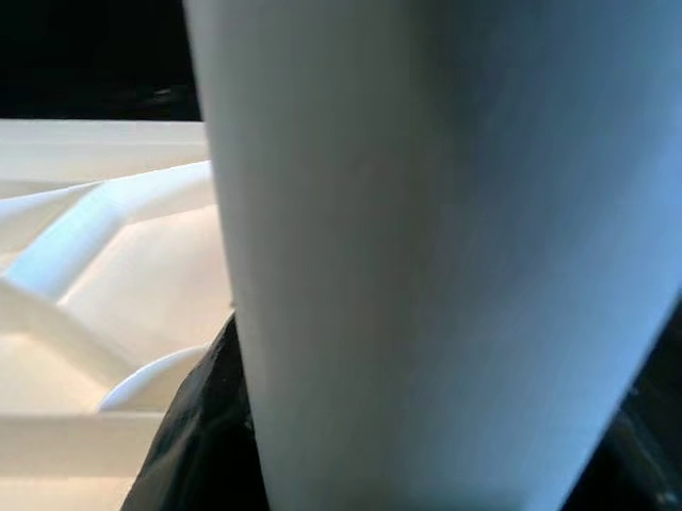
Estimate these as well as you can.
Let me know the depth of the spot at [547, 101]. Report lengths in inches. Around 1.6 in
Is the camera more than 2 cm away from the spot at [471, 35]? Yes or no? Yes
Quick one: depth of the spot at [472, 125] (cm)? Around 4.3 cm
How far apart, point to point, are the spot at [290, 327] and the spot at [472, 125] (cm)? Around 3.4 cm
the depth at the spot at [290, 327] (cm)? Around 5.8 cm
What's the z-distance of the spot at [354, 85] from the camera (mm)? Around 44 mm
